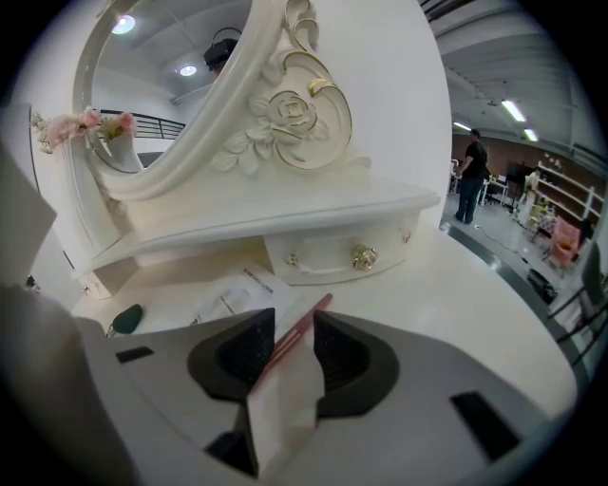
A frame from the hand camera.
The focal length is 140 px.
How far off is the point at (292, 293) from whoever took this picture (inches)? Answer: 5.6 in
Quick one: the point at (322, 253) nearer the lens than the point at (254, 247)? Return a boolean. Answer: true
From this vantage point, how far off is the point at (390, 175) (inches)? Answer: 8.7 in
